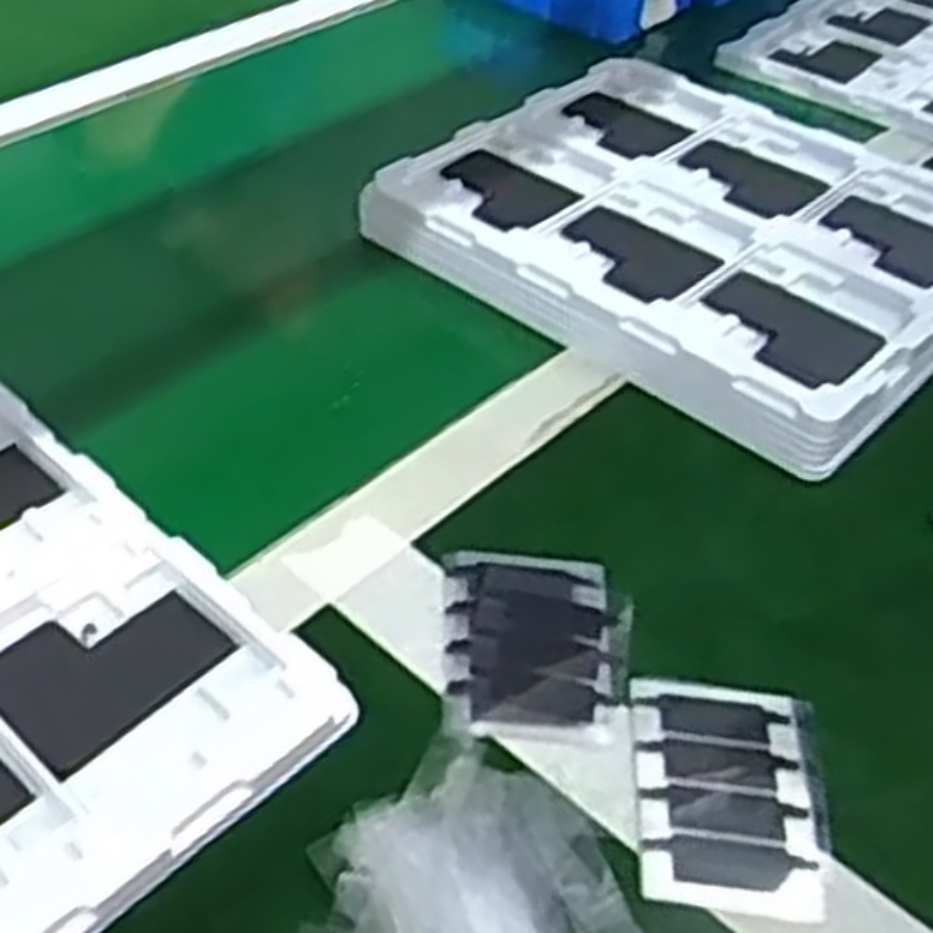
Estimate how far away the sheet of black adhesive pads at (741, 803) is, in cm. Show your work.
Opposite edges: (728, 688), (728, 917)
True size ≈ 8.9 cm
Size in the image = 917 − 688 = 229 px
Focal length ≈ 1270 px
Depth = focal length × true size / size in the image = 1270 × 8.9 / 229 = 49.4 cm
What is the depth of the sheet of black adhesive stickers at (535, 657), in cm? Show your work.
Opposite edges: (532, 557), (532, 738)
True size ≈ 7.9 cm
Size in the image = 738 − 557 = 181 px
Depth = focal length × true size / size in the image = 1270 × 7.9 / 181 = 55.4 cm
